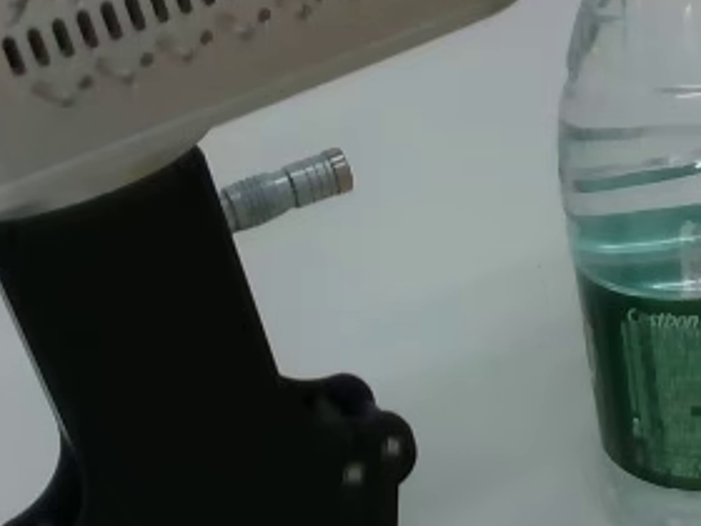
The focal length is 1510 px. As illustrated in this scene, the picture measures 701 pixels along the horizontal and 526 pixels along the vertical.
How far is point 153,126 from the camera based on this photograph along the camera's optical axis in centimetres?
22.8

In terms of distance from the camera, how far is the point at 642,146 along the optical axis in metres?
0.320

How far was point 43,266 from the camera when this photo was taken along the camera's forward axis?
10.20 inches

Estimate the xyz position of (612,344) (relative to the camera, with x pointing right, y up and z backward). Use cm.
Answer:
(6.0, -1.9, -34.6)

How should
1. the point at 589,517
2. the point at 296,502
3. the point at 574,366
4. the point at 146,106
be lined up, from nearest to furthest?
the point at 146,106, the point at 296,502, the point at 589,517, the point at 574,366

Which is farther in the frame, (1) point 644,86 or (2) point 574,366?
(2) point 574,366

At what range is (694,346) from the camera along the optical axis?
0.332m

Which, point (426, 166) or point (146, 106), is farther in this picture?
point (426, 166)

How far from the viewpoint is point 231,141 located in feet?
2.219

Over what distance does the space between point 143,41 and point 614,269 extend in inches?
5.79

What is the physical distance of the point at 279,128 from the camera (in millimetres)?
680

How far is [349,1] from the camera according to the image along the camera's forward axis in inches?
9.06

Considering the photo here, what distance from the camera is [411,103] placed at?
0.673 m

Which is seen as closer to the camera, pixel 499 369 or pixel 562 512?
pixel 562 512

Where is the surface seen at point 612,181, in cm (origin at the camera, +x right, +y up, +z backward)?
(5.6, 1.8, -32.6)

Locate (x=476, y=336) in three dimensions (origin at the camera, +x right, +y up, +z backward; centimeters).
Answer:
(4.1, -2.4, -49.0)

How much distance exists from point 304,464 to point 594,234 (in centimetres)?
8.7

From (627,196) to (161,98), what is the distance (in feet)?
0.434

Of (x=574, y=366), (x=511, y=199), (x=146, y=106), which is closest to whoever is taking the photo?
(x=146, y=106)

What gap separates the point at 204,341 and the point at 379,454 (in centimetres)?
5.3

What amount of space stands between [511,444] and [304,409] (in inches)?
5.94

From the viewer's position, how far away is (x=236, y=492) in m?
0.291

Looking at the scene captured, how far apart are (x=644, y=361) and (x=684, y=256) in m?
0.029
